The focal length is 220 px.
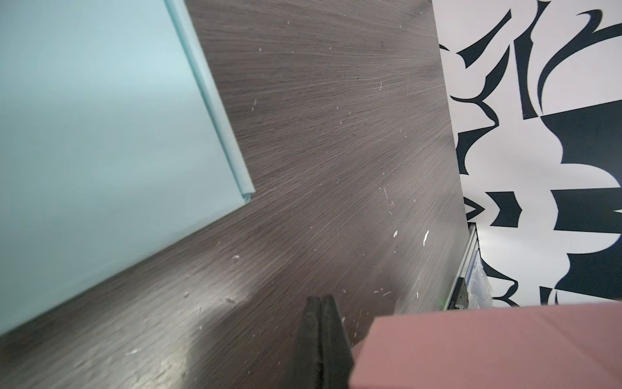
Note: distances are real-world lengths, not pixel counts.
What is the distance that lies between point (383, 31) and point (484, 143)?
1.409 feet

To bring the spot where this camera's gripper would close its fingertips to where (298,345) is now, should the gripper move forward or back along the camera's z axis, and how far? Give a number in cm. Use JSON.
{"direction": "back", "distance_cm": 2.9}

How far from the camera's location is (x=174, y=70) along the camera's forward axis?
3.54 inches

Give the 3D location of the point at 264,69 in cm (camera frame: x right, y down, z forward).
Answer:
(-4.2, -8.3, 16.8)

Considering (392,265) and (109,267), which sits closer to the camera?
(109,267)

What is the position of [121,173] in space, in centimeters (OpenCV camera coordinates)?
(-7.0, -0.4, 7.7)

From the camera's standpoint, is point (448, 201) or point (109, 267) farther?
point (448, 201)

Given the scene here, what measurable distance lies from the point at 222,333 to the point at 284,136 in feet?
0.443

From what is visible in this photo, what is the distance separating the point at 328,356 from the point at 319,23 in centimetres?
24.9

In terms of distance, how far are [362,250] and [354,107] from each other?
0.501 ft

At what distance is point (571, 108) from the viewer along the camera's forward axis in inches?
17.59

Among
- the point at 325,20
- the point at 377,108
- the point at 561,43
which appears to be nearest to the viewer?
the point at 325,20

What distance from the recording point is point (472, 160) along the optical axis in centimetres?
59.1

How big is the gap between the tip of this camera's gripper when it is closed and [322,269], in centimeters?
10.8

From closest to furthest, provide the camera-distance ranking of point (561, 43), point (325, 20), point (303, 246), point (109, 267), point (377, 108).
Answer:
point (109, 267) → point (303, 246) → point (325, 20) → point (377, 108) → point (561, 43)

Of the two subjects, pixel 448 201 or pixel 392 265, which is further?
pixel 448 201

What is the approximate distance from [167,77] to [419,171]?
0.368 m

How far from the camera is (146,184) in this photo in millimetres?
81

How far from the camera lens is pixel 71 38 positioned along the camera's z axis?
70 millimetres

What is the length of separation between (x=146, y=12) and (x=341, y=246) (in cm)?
20.3

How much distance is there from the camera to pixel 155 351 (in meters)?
0.112

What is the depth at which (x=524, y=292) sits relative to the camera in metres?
0.615

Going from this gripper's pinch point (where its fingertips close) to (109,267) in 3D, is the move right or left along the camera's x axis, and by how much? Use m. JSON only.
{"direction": "left", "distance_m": 0.070}

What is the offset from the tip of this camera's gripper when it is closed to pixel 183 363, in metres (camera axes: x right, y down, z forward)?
(-0.074, 0.041, 0.026)

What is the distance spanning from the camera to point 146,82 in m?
0.083

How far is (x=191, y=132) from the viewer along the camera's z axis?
9.3cm

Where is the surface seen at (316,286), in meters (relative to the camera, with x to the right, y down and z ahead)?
(-0.002, 0.084, 0.193)
